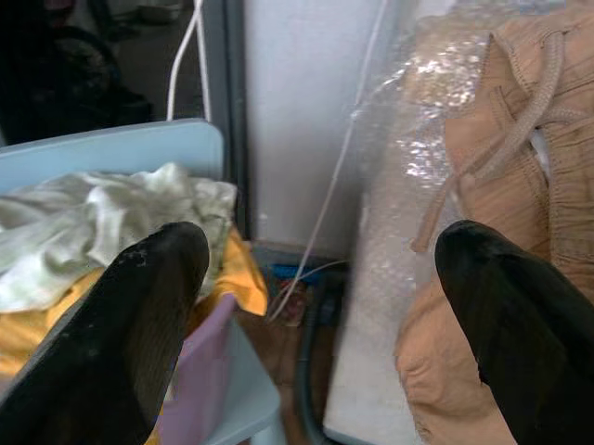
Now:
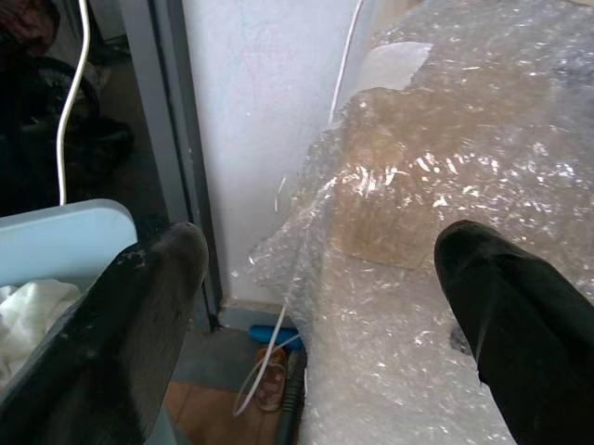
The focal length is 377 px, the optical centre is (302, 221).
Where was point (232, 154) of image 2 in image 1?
[272, 108]
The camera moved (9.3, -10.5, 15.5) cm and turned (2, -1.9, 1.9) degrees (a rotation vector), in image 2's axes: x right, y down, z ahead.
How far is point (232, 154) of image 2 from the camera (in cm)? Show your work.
Match in image 1: (272, 108)
Lens distortion: small
Corrected for the turn = (272, 108) rotated by (-2, 1.9, -1.9) degrees = (281, 123)
Shift in x = 281 - 232 = 49 px
Pixels from centre = 281 - 302 = -21 px
Depth = (focal length * move right - pixels from centre * move ahead) / shift = (377 * 9.3 - (-21) * 15.5) / 49 = (3506.1 - (-325.5)) / 49 = 3831.6 / 49 = 78.2 cm
